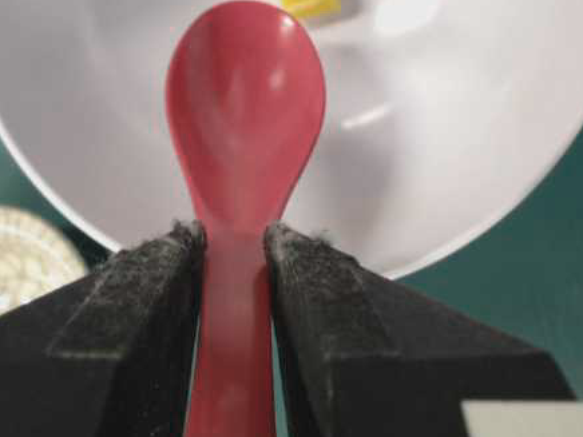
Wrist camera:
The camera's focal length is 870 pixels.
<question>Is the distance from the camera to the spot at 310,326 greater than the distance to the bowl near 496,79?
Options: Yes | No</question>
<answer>No</answer>
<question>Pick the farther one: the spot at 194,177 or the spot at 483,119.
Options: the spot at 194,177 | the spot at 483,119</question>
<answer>the spot at 483,119</answer>
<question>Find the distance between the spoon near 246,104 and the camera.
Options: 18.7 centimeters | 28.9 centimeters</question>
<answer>18.7 centimeters</answer>
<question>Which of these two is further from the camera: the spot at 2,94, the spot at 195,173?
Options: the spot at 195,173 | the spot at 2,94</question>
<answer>the spot at 2,94</answer>
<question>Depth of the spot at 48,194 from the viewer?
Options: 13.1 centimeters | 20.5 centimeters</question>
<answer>20.5 centimeters</answer>
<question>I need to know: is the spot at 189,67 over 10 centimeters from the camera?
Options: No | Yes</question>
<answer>Yes</answer>
